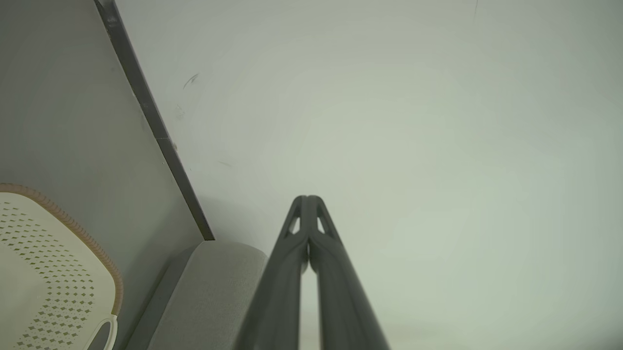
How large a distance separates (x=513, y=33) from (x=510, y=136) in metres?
0.170

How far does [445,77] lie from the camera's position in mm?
383

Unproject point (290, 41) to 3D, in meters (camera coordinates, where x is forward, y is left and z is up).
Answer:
(0.384, 0.035, 0.235)

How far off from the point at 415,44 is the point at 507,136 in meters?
0.239

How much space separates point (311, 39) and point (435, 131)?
0.269 metres

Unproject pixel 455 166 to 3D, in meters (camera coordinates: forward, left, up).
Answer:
(0.458, -0.281, 0.035)

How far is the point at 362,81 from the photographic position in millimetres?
402

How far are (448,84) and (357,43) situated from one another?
6.45 inches

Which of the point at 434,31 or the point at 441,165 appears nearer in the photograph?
the point at 434,31

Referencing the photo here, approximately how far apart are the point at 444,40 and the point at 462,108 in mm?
117

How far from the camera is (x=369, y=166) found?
0.479 metres

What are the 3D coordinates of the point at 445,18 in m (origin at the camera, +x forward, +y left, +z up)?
(0.344, -0.199, 0.250)

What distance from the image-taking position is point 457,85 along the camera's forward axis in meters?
0.386

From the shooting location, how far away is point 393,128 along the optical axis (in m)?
0.434

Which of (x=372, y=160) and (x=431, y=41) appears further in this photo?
(x=372, y=160)

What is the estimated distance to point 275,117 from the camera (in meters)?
0.453

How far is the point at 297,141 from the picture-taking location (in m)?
0.473

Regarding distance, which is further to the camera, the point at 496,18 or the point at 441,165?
the point at 441,165

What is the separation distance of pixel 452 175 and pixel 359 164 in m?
0.186

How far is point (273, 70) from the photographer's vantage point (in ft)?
1.346

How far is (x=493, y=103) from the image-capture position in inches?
15.61
